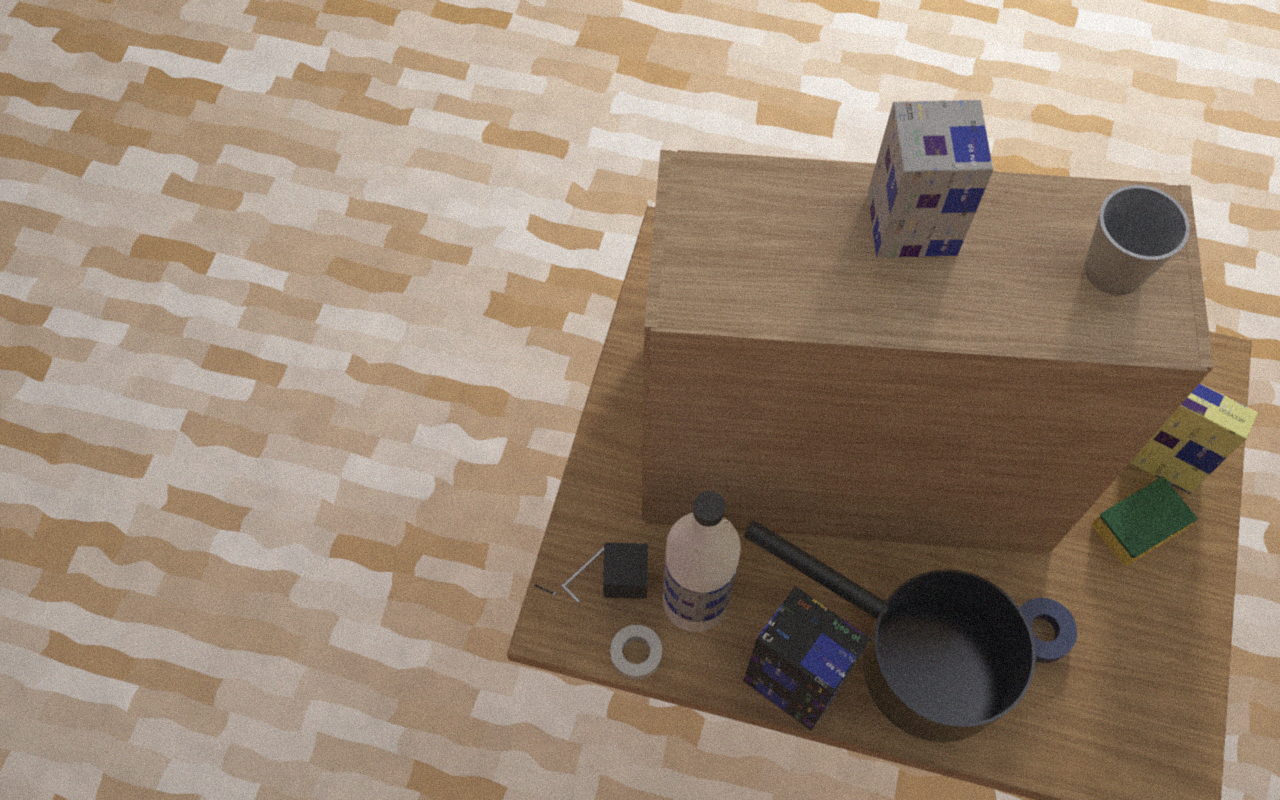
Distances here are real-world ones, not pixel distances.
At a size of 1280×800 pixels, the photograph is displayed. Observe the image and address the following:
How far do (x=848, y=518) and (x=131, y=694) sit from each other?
1.28 metres

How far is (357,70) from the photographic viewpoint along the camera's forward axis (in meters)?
2.65

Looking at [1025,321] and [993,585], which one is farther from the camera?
[993,585]

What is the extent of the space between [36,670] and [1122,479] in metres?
1.69

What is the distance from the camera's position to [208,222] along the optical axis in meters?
2.49

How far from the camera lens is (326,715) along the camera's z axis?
2.08m

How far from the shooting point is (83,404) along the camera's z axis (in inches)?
91.45

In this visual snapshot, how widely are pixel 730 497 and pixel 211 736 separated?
1091 mm

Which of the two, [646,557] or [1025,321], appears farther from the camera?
[646,557]

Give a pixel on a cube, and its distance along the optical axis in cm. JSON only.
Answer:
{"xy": [625, 570], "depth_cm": 146.1}

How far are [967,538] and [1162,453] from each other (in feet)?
0.83

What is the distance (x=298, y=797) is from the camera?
2.03 metres

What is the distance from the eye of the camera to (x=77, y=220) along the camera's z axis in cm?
249.2

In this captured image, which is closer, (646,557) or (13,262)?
(646,557)

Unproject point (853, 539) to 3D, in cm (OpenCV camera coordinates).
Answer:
(25.2, 16.4, 153.0)

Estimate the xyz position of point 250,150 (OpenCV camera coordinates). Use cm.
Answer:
(-77.0, -49.3, 256.5)

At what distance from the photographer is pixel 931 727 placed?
4.495 feet

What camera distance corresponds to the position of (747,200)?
117.0cm
